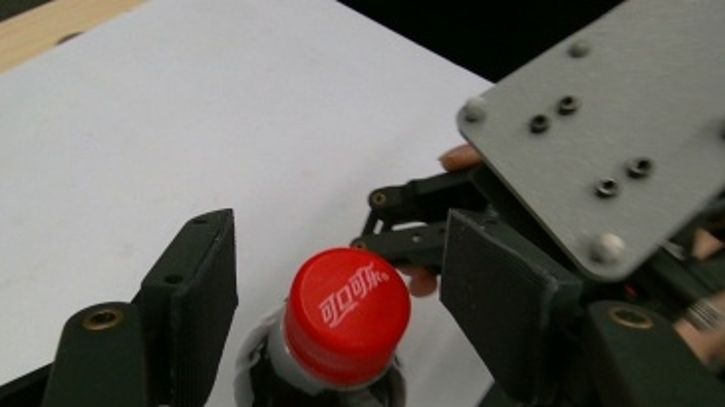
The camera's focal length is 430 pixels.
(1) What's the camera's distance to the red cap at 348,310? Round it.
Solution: 11 cm.
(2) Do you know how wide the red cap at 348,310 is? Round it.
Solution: 3 cm.
